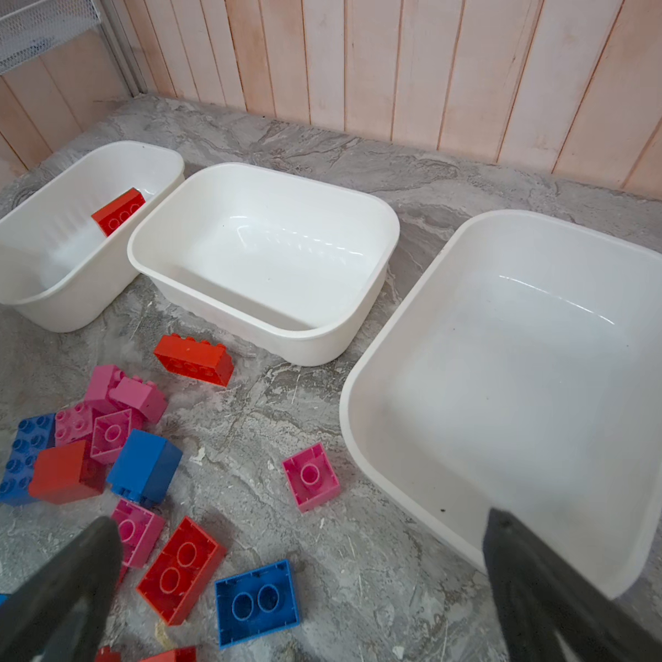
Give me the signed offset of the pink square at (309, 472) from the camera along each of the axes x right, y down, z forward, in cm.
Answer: (0.9, 10.0, 26.4)
